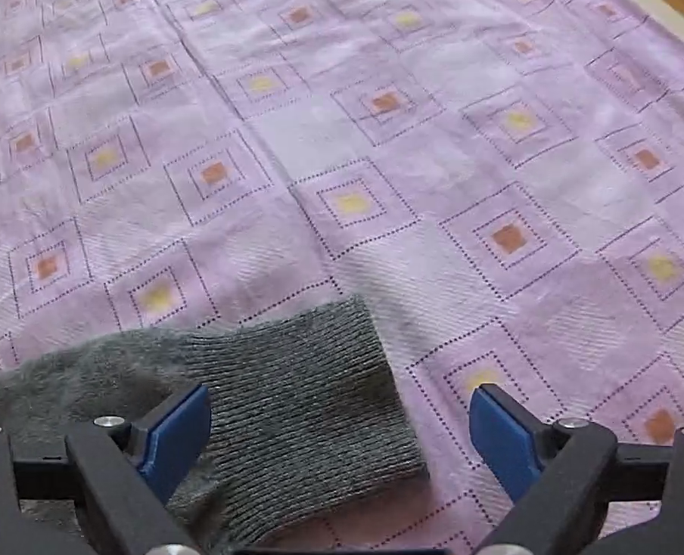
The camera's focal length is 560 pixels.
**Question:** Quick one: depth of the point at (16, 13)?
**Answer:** The point at (16, 13) lies at roughly 0.325 meters from the camera.

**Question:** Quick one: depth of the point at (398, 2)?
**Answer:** The point at (398, 2) lies at roughly 0.269 meters from the camera.

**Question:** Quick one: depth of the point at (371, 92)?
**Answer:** The point at (371, 92) lies at roughly 0.237 meters from the camera.

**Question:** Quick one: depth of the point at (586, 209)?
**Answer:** The point at (586, 209) lies at roughly 0.194 meters from the camera.

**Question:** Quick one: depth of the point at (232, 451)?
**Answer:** The point at (232, 451) lies at roughly 0.158 meters from the camera.

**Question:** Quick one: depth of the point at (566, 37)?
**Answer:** The point at (566, 37) lies at roughly 0.245 meters from the camera.

